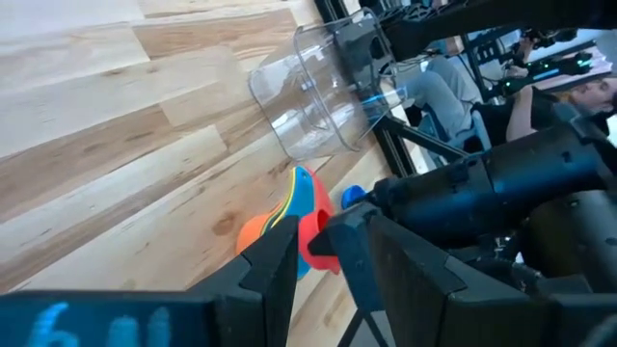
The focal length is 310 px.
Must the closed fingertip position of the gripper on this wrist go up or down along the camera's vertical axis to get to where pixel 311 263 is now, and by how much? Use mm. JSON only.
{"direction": "down", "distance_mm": 64}

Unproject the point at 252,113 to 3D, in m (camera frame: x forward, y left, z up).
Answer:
(0.428, 0.080, 0.086)

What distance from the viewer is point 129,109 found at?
31.2 cm

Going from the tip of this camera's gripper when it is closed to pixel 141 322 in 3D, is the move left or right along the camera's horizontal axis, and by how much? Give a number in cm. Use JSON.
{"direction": "left", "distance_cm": 2.9}

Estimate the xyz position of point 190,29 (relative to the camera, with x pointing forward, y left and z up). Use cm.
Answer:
(38.2, 14.8, 18.1)

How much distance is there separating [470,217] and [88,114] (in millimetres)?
327

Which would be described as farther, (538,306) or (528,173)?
(528,173)

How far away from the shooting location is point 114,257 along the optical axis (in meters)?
0.278

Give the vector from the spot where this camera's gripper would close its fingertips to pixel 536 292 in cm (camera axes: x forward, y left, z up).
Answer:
(2.3, -8.7, -3.1)

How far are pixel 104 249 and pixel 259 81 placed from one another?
10.54 inches

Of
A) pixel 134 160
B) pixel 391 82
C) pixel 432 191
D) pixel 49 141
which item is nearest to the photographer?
pixel 432 191

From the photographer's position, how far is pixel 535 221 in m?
0.153

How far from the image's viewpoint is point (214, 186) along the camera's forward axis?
1.198ft

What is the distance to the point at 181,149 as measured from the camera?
344mm

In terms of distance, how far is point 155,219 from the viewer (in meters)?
0.310

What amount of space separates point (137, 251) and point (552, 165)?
0.329 meters

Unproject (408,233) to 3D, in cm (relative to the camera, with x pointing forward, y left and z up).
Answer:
(8.9, -2.8, -1.6)

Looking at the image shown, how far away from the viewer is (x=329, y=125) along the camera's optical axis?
0.388 metres

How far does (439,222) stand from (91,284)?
282 mm

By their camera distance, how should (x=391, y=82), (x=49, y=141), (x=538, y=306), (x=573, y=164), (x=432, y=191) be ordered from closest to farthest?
(x=538, y=306) < (x=573, y=164) < (x=432, y=191) < (x=49, y=141) < (x=391, y=82)

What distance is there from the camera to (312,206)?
1.092 feet

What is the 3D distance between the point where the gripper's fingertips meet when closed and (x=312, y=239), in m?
0.178

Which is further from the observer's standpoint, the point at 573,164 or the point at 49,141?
the point at 49,141

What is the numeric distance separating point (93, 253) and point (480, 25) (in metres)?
0.519

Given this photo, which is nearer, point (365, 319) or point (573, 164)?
point (573, 164)

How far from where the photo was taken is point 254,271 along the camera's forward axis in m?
0.065
